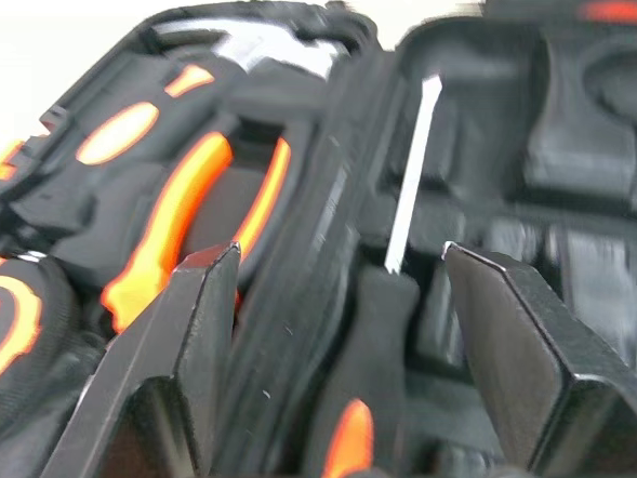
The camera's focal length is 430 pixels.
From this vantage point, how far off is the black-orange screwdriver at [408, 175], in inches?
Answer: 6.0 inches
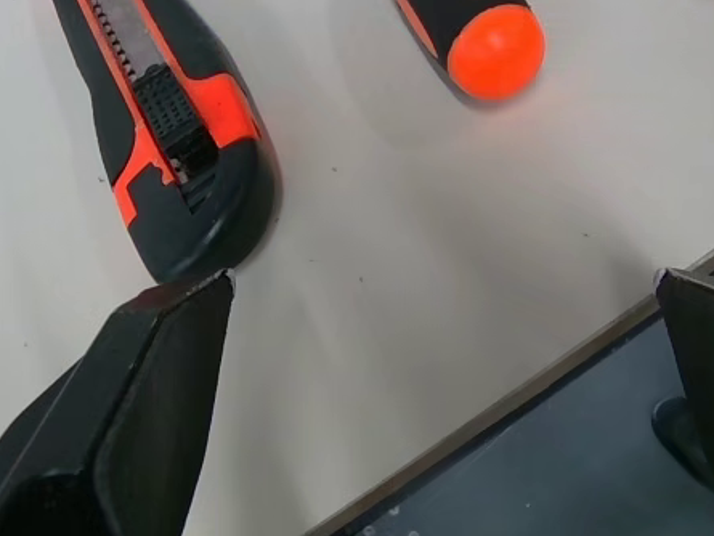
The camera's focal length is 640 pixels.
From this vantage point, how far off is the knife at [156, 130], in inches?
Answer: 5.5 inches
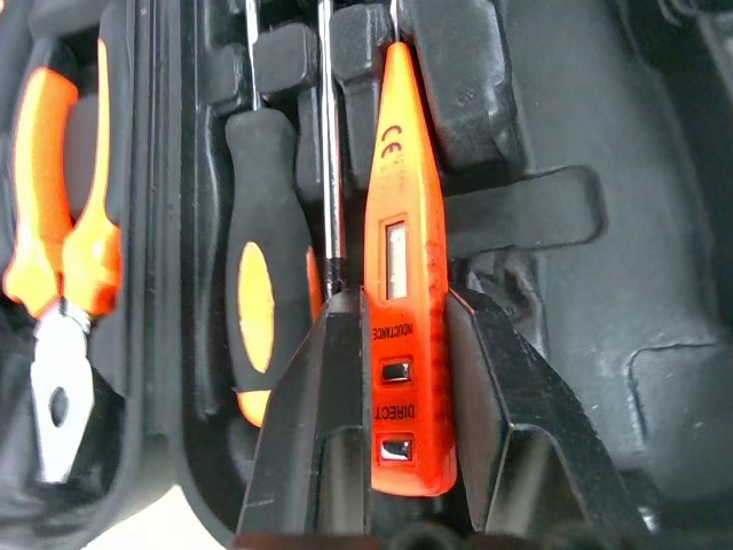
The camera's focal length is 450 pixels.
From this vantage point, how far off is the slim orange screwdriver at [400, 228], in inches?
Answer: 3.8 inches
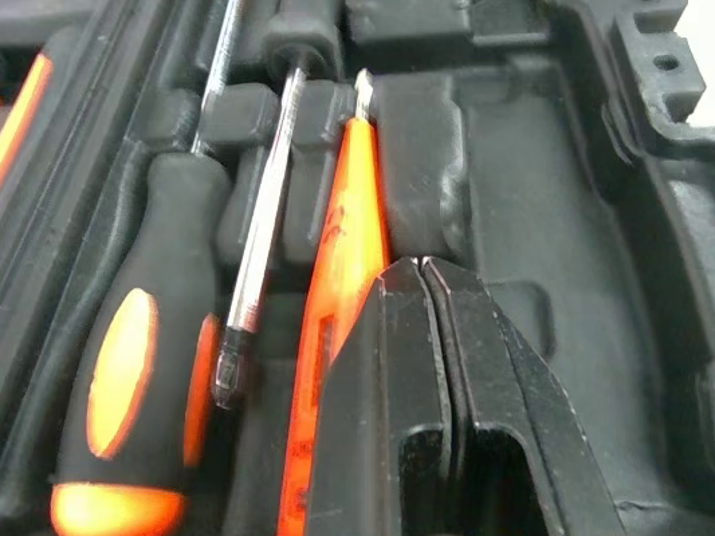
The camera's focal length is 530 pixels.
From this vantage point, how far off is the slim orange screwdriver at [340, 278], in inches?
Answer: 4.7 inches
